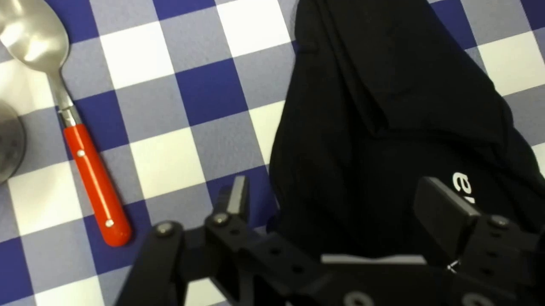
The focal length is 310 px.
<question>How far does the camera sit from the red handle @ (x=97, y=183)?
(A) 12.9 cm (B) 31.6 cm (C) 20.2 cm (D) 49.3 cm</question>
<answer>(C) 20.2 cm</answer>
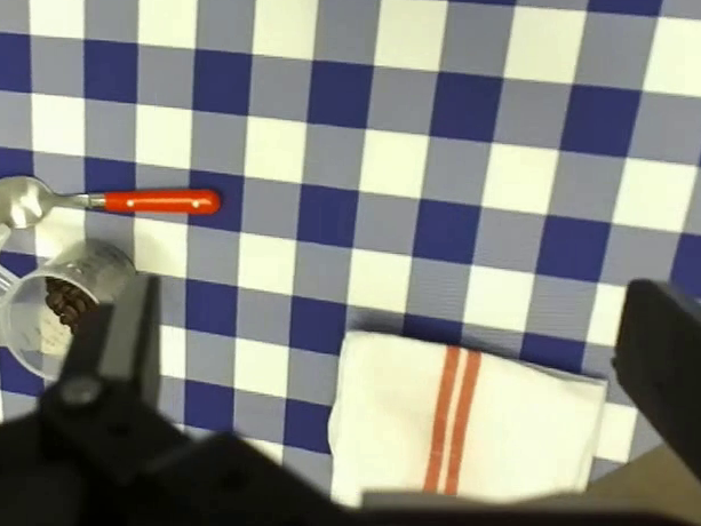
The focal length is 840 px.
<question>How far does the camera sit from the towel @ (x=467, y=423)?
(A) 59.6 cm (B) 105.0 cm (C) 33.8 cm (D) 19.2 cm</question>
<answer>(A) 59.6 cm</answer>
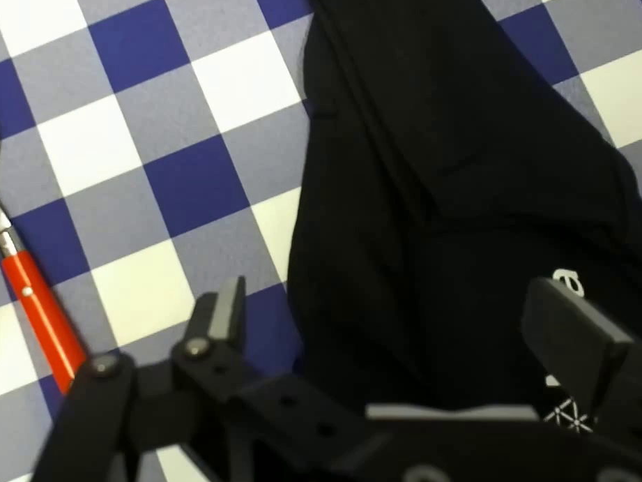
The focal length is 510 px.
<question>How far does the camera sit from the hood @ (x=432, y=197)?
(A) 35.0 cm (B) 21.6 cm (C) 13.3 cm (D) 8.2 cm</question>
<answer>(B) 21.6 cm</answer>
